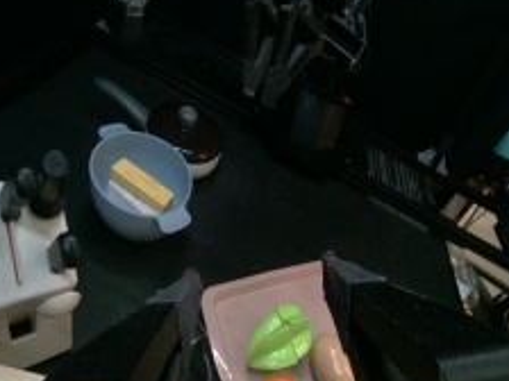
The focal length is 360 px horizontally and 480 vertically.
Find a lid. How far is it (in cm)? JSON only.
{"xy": [196, 137], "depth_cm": 49.0}
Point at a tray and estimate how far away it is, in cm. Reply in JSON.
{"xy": [232, 309], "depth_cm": 38.5}
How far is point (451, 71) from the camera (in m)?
0.664
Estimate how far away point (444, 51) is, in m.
0.651
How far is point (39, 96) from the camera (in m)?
0.480
